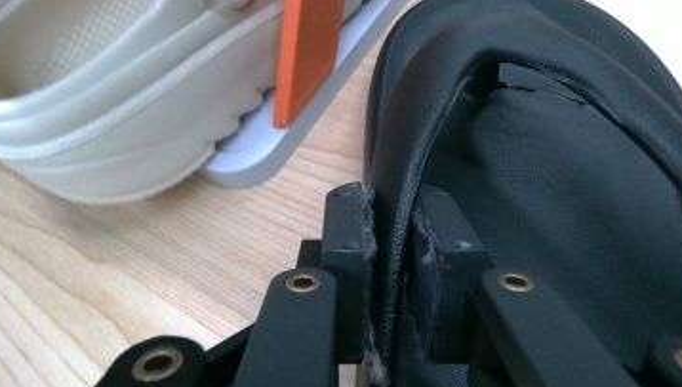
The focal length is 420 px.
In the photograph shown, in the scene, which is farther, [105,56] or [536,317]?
[105,56]

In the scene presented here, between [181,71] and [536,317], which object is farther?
[181,71]

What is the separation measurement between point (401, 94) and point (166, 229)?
0.119 m

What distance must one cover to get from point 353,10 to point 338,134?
63 mm

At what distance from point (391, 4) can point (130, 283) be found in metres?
0.174

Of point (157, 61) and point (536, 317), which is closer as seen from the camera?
point (536, 317)

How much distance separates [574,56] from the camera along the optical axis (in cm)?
10.2

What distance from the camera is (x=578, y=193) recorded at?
0.436ft

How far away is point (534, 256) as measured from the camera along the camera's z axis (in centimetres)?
12.4

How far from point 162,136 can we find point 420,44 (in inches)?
4.11

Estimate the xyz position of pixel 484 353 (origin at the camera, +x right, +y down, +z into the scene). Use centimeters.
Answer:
(2.4, 2.6, 6.7)

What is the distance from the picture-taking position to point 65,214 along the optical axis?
7.58 inches

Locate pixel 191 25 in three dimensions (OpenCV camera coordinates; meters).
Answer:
(-0.051, -0.058, 0.143)

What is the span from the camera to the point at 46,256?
18.3 cm

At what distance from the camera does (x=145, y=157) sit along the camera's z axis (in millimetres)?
150

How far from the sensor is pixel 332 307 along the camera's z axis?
0.063 meters

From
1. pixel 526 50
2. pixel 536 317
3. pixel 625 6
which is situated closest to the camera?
pixel 536 317

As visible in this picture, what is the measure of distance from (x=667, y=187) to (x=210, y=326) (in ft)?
0.522

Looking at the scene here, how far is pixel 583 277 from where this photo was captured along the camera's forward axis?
11.5cm

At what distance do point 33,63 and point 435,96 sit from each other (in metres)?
0.162

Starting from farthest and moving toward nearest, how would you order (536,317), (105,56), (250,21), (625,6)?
1. (625,6)
2. (250,21)
3. (105,56)
4. (536,317)

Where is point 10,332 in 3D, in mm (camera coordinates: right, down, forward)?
(-132, 56, 167)

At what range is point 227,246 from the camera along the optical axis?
16.7 centimetres
